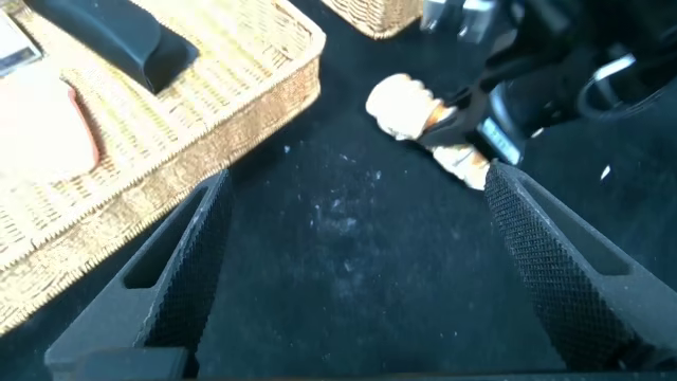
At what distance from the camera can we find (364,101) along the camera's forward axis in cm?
36.2

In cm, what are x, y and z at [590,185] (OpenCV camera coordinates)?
(25.5, -0.3, 33.4)

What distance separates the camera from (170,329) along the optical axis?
0.072m

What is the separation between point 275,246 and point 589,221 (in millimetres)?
291

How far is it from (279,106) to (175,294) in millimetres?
265

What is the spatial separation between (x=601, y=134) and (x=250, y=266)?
0.385 m

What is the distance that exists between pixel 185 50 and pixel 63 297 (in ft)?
0.820

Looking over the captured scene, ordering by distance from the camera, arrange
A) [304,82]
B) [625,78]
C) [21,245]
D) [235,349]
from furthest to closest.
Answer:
[304,82] → [235,349] → [21,245] → [625,78]

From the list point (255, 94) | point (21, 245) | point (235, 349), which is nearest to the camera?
point (21, 245)

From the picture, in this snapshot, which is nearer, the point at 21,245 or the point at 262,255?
the point at 21,245

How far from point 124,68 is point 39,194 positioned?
0.134m

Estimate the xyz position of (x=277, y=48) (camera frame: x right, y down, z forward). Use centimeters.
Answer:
(-5.8, -15.2, 36.7)

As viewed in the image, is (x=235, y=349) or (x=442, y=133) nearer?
(x=235, y=349)

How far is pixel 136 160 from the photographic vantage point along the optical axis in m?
0.308

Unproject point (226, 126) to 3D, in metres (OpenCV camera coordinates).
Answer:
(-0.086, -0.051, 0.280)

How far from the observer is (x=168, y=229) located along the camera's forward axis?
3.42 inches

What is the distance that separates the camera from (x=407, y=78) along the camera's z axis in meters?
0.333

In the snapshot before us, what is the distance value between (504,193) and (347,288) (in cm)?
18.7

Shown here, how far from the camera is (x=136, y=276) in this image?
7.5cm

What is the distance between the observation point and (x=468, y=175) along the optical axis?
308 millimetres

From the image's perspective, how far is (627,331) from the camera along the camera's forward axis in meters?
0.068

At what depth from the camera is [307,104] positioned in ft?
1.155

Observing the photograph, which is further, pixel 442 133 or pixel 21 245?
pixel 442 133
